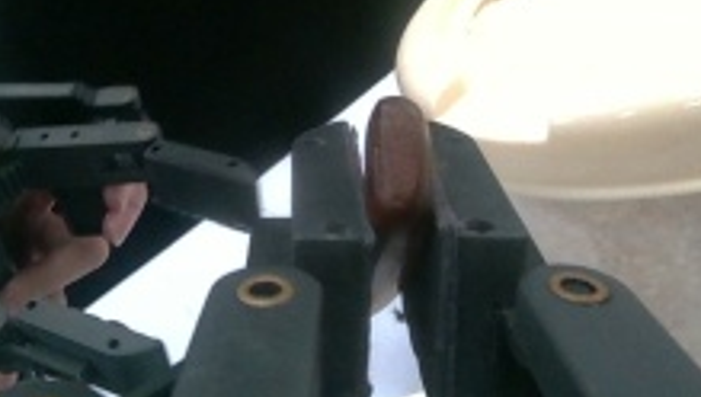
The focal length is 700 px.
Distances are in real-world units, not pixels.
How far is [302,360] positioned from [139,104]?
20.2cm

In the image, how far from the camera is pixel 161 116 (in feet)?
3.848

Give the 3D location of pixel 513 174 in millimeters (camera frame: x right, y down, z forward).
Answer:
(42, -6, 181)

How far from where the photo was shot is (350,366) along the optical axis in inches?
3.21

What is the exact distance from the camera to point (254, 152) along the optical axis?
1276mm

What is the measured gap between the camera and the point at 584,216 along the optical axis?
0.632ft

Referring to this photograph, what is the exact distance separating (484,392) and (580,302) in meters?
0.018

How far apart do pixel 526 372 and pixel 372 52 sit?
1.311 metres

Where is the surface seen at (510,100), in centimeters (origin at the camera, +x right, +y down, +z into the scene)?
(4.2, -2.6, 18.5)

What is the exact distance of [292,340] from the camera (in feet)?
0.210

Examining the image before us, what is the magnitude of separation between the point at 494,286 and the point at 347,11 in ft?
4.189

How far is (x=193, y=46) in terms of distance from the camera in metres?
1.172

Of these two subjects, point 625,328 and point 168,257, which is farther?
point 168,257

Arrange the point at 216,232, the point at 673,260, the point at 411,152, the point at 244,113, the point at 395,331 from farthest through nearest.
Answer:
the point at 244,113
the point at 216,232
the point at 395,331
the point at 673,260
the point at 411,152

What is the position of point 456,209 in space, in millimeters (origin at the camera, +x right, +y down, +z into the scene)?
(12, 1, 82)

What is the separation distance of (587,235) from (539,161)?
3.8cm

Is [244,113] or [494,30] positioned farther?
[244,113]

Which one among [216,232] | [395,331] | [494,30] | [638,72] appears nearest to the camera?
[638,72]

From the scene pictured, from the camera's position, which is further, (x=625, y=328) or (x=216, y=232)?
(x=216, y=232)

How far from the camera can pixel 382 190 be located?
0.296 ft

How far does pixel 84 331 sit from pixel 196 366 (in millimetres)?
132

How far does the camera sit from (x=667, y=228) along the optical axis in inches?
7.05

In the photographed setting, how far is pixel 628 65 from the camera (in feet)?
0.566
